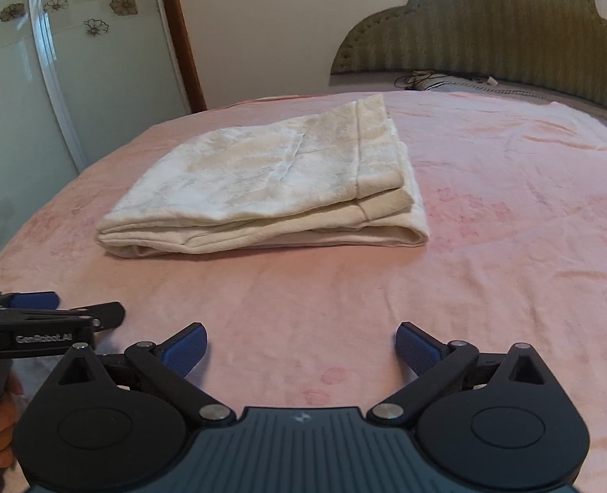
* **the spot at x=142, y=220 observed depth (cm):** 21.7
* **the spot at x=75, y=211 distance from viewpoint (cm):** 36.5
* **point-to-point distance the spot at x=368, y=237–the spot at x=161, y=395 (cm):** 17.4
* **the spot at x=368, y=237 observed depth (cm):** 20.9
* **est. distance the spot at x=142, y=220 to the spot at x=434, y=255 (cm):** 22.6
* **closer to viewer the spot at x=317, y=313 vs the spot at x=161, y=395:** spot at x=161, y=395
* **camera depth of the spot at x=434, y=255 (cm):** 19.1
